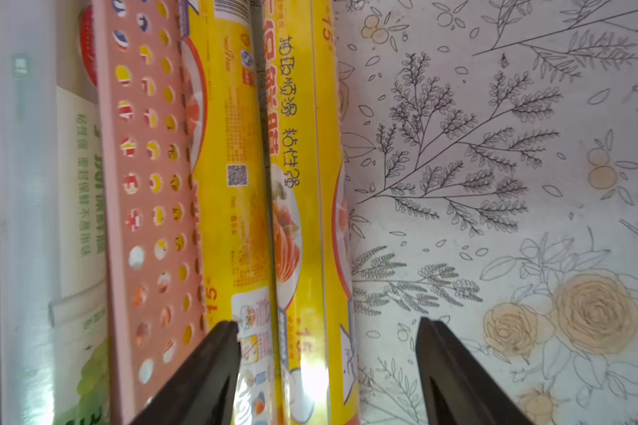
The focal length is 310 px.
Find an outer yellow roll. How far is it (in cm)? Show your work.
Pixel: (304, 138)
Endpoints: (271, 174), (343, 170)
Apparent size = sqrt((343 - 271)^2 + (174 - 170)^2) = 72 px
Physical size ≈ 3.7 cm
Depth = focal length * physical size / apparent size = 310 * 3.7 / 72 = 15.9 cm
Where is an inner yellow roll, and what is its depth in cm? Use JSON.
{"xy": [220, 113], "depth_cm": 16.1}
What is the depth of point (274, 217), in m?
0.161
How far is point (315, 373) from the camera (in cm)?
15.0
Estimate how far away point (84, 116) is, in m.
0.188
